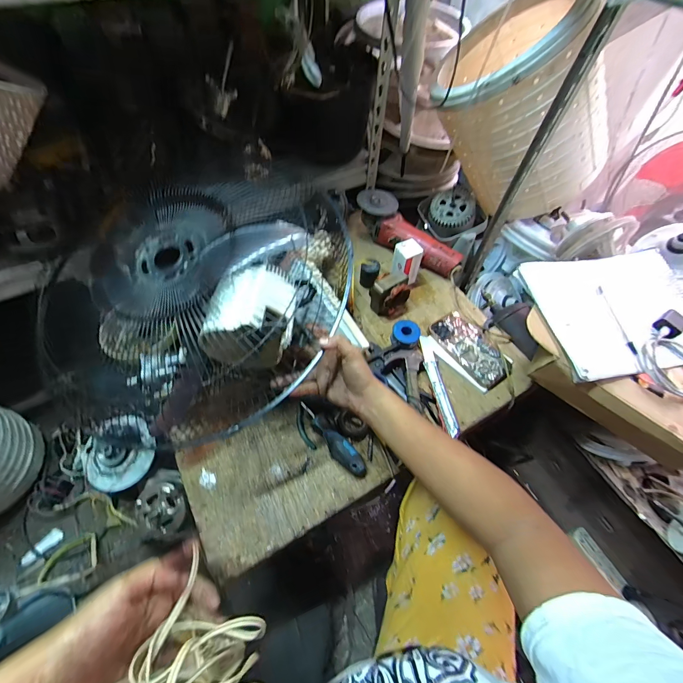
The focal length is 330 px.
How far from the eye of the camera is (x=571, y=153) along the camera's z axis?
63.5 cm

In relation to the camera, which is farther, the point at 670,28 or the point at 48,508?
the point at 48,508

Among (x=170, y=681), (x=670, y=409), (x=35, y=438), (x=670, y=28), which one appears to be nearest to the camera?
(x=170, y=681)

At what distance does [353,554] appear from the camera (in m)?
0.74

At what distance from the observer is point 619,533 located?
2.101ft

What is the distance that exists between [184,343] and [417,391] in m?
0.39

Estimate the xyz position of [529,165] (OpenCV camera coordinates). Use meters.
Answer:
(0.316, -0.296, 0.553)

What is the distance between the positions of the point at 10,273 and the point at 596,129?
116.2cm

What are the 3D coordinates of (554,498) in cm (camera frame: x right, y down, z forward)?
(46.8, 34.5, 72.2)

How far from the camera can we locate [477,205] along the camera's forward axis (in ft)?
2.72

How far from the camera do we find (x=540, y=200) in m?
0.72

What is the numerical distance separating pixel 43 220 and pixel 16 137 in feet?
0.67

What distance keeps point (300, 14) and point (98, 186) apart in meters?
0.46

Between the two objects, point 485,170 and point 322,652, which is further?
point 485,170

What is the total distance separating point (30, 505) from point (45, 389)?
0.26m

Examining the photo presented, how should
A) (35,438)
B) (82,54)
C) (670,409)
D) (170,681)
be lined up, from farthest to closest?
(35,438) → (82,54) → (670,409) → (170,681)

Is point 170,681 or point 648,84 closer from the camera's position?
point 170,681

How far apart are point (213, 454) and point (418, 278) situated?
561 millimetres

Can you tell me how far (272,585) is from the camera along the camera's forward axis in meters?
0.71

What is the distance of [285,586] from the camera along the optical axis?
0.71 metres

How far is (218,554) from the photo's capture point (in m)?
0.47

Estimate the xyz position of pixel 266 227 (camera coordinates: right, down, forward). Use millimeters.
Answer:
(-140, -212, 613)

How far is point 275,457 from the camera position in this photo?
1.771ft
